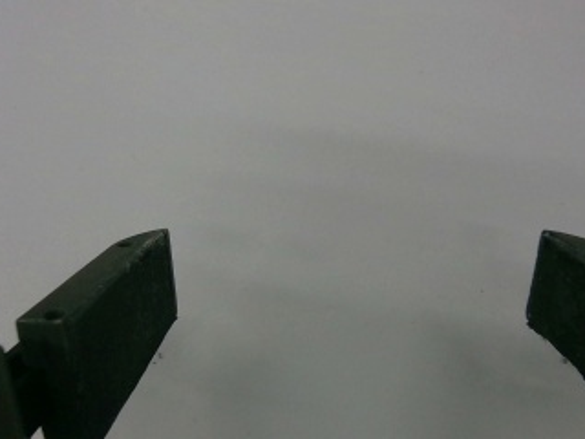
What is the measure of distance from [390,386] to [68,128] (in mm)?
154

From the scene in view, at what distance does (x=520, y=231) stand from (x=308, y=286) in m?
0.076

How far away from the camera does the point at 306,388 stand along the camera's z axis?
10.9 cm

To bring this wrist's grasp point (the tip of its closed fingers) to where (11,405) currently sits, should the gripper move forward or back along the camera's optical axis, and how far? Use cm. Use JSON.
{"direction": "back", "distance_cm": 6.1}

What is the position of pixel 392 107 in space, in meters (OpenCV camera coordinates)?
(0.042, -0.047, 0.165)

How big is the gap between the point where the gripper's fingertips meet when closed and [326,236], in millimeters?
22

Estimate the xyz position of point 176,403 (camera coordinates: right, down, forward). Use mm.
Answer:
(-31, 50, 109)

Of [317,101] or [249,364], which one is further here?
[317,101]

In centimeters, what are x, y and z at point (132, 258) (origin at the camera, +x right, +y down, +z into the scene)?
(-3.0, 0.7, 7.7)

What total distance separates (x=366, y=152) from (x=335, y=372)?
82 millimetres

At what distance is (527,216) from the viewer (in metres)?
0.135

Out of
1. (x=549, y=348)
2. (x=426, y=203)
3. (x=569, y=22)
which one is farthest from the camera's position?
(x=569, y=22)

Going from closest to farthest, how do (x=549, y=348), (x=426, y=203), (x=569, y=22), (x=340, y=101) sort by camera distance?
1. (x=549, y=348)
2. (x=426, y=203)
3. (x=340, y=101)
4. (x=569, y=22)

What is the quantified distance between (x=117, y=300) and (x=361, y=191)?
9.4 centimetres

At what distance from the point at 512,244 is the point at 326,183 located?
0.067m

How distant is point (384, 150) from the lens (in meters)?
0.152

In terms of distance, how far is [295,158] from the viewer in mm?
152

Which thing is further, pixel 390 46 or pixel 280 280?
pixel 390 46

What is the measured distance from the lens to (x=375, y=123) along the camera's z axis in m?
0.160

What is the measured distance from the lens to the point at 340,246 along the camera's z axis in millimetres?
132

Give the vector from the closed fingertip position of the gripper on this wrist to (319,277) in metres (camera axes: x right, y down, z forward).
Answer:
(-0.007, 0.012, 0.015)

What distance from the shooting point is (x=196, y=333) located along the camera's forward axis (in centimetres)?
11.8

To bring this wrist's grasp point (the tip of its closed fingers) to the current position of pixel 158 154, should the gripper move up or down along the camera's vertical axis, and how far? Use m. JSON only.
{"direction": "up", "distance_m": 0.031}

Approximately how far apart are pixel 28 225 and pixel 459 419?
0.489 feet

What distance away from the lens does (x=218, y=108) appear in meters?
0.168

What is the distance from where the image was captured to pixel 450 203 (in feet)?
0.455

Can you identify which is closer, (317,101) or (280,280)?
(280,280)
